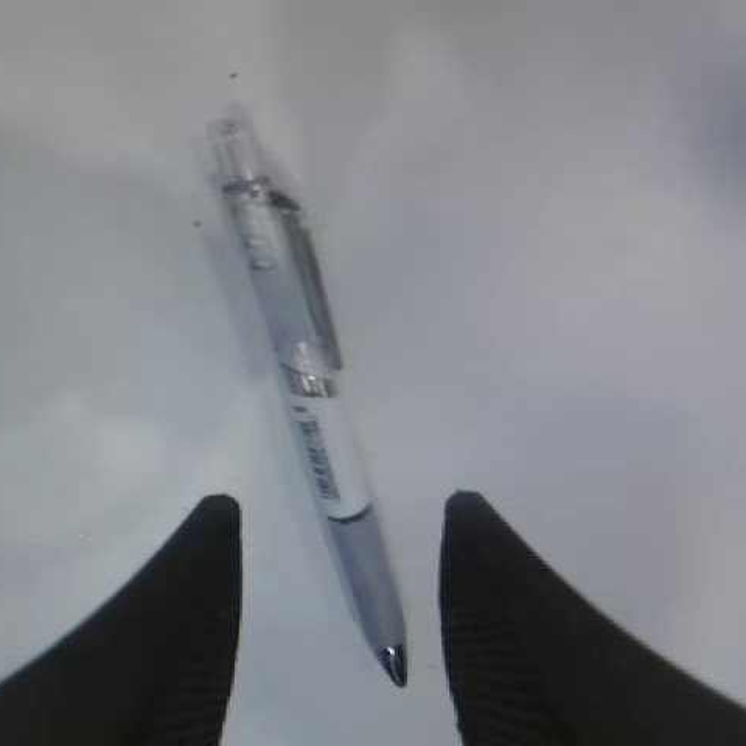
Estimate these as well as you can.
- Which way in the onboard image, up or down, gets the tool pointing at the pen at (268, 216)?
- Up
- In gripper-forward terms, how far away is the pen at (268, 216) from the tips? No need to be exact.
- Around 6 centimetres
